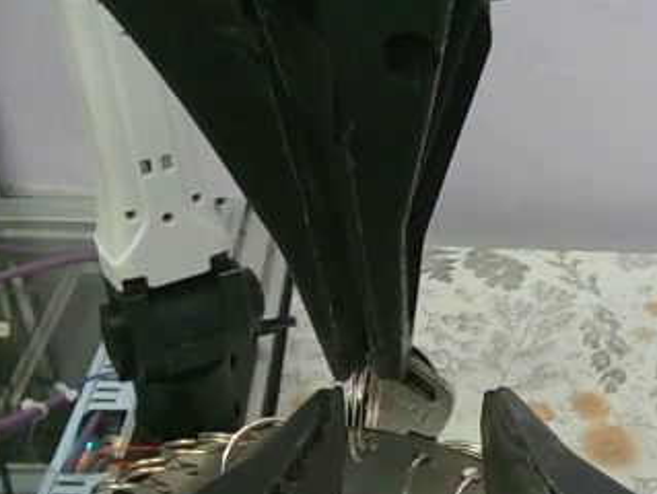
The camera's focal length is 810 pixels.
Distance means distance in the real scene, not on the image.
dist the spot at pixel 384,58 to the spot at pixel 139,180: 32.1 cm
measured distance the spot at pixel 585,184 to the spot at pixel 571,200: 2.2 cm
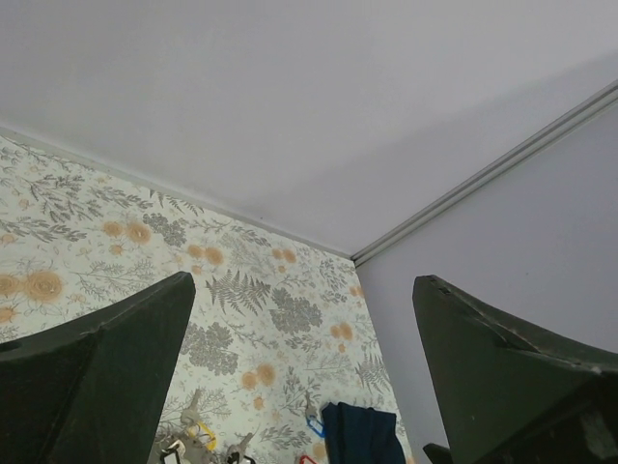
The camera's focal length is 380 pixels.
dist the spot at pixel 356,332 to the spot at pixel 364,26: 65.2 cm
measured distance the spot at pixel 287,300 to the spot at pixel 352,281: 28.0 cm
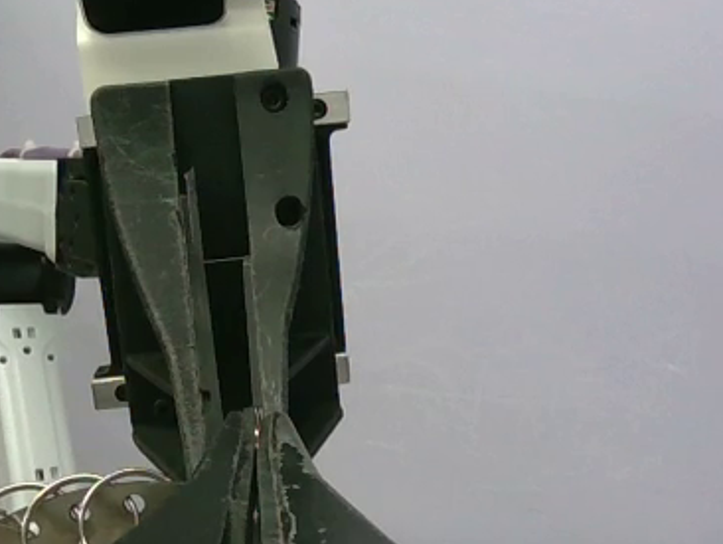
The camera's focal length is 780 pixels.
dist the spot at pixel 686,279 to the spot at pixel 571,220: 14.1 cm
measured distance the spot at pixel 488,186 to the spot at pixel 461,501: 33.9 cm
